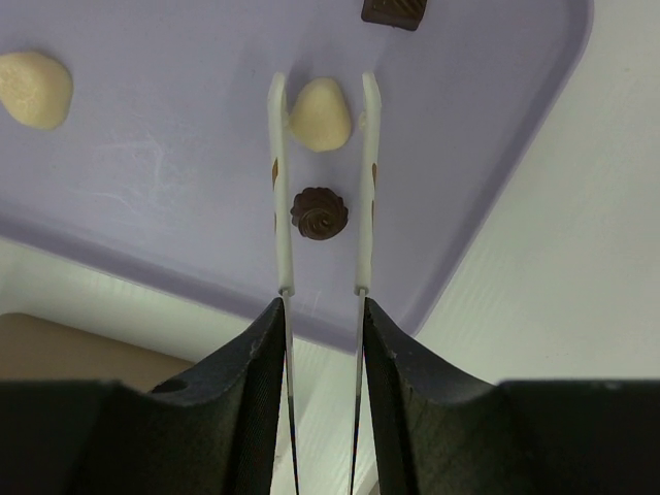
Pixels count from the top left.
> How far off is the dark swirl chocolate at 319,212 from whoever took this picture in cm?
around 20.3 cm
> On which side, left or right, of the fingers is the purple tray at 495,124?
right
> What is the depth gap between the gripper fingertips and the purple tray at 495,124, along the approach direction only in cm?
around 9.9 cm
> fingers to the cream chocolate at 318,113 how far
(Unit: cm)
around 8.9 cm
